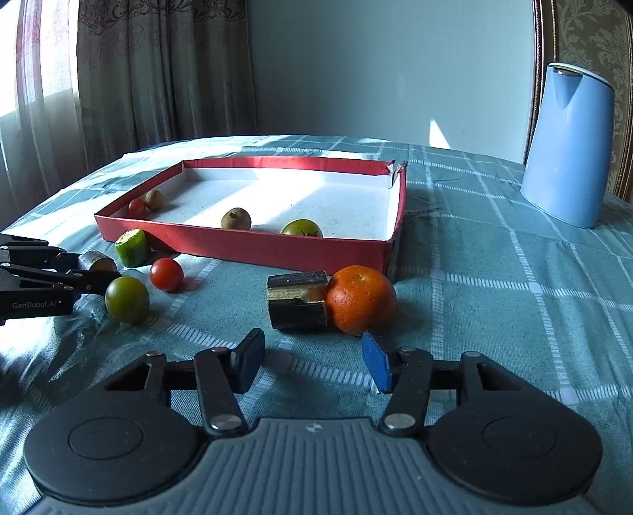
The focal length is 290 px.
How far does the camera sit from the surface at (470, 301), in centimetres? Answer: 19.5 cm
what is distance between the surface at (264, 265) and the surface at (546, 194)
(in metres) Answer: 0.407 m
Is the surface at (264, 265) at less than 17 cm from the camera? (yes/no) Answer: no
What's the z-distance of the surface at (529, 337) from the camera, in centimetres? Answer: 15.9 cm
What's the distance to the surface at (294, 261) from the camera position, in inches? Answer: 8.9 in
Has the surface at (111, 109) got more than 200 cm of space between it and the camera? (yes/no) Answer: no
